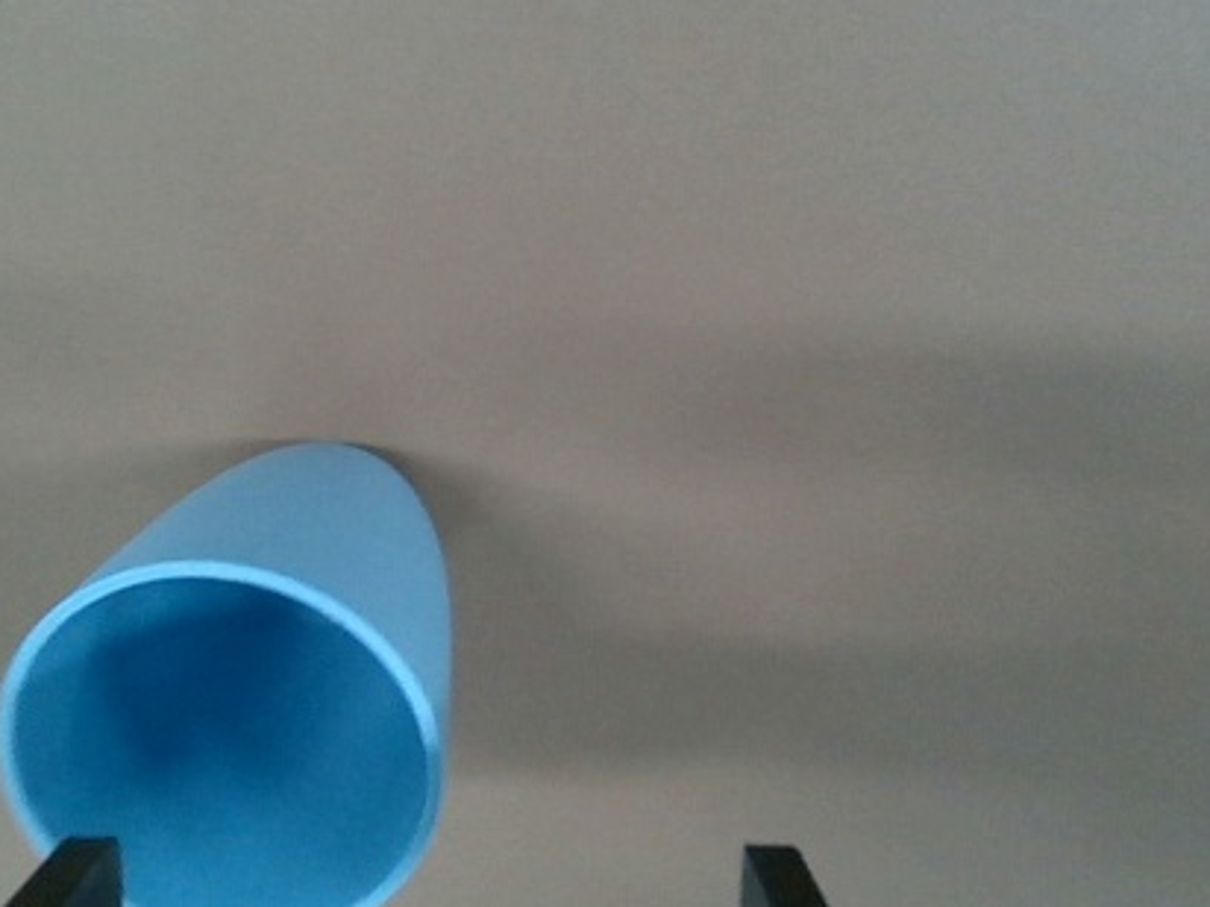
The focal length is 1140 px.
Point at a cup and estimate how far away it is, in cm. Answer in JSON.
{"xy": [230, 708], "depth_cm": 26.0}
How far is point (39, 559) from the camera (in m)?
0.301
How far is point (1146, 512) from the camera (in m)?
0.288
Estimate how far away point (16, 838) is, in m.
0.331
